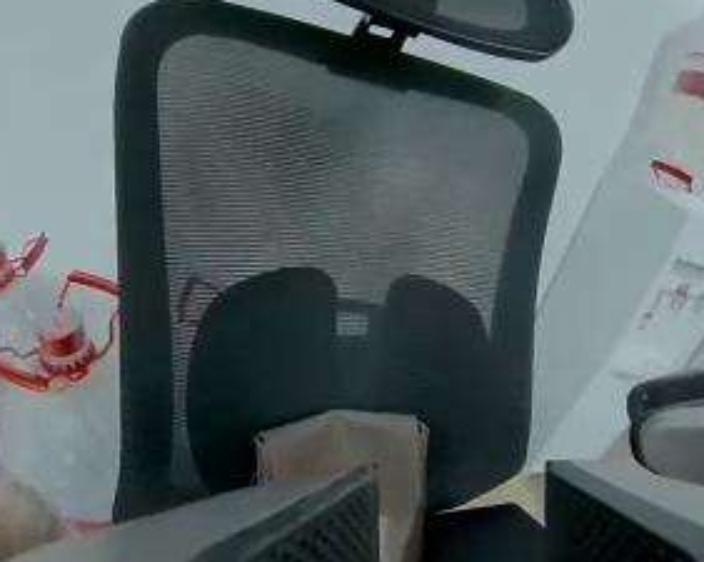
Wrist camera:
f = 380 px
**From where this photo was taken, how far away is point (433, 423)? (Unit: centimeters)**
40.2 cm

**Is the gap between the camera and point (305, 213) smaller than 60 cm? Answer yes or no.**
yes

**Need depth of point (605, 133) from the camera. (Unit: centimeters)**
70.0 cm

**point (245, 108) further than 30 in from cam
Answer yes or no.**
no

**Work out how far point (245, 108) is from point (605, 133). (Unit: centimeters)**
77.1 cm

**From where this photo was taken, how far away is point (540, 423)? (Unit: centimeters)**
88.4 cm

